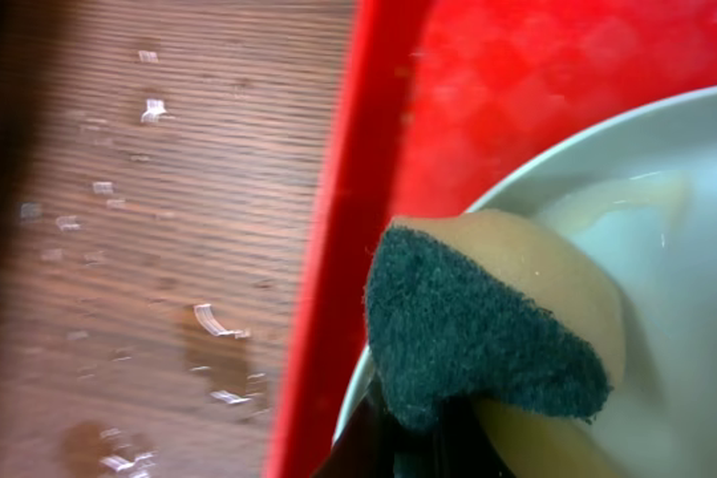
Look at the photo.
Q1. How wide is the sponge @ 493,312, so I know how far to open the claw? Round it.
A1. 4 cm.

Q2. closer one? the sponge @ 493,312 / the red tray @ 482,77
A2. The sponge.

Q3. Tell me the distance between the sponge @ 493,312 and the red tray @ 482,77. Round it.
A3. 7 cm.

